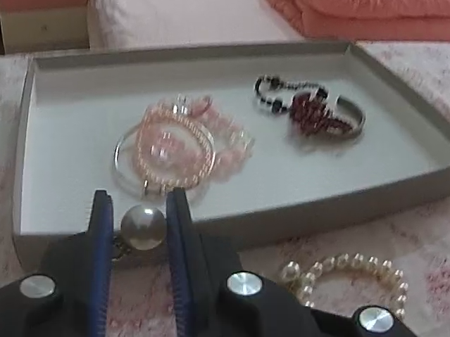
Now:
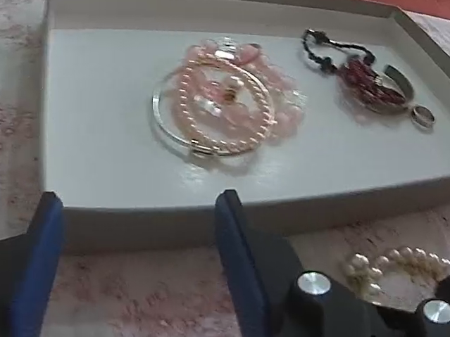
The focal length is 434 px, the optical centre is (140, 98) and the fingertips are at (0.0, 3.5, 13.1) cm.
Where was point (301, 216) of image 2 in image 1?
[238, 231]
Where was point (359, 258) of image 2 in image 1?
[291, 266]
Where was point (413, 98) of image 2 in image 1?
[363, 122]
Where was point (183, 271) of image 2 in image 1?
[133, 285]
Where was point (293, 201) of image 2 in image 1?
[228, 218]
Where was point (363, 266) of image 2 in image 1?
[295, 272]
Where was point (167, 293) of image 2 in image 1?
[119, 301]
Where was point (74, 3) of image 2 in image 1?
[52, 81]
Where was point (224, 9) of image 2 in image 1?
[182, 70]
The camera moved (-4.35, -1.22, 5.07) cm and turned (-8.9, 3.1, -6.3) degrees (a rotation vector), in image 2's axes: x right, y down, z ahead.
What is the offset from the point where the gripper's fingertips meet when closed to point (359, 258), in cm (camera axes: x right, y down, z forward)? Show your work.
Same point in image 1: (291, 266)
Lens distortion: too large to triangulate
Depth ≈ 17.7 cm
Right of the camera ≈ 10.4 cm
Down from the camera ≈ 7.7 cm
Offset = (right, down, depth) - fingertips = (10.4, 7.7, 17.7) - (0.0, 3.5, 13.1) = (10.4, 4.2, 4.6) cm
Is that point where the fingertips would close? no
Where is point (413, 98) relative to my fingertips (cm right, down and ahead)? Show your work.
Same point in image 1: (363, 122)
Lens distortion: too large to triangulate
Depth ≈ 28.8 cm
Right of the camera ≈ 21.2 cm
Down from the camera ≈ 0.0 cm
Offset = (right, down, depth) - fingertips = (21.2, 0.0, 28.8) - (0.0, 3.5, 13.1) = (21.2, -3.5, 15.7) cm
Is that point where the fingertips would close? no
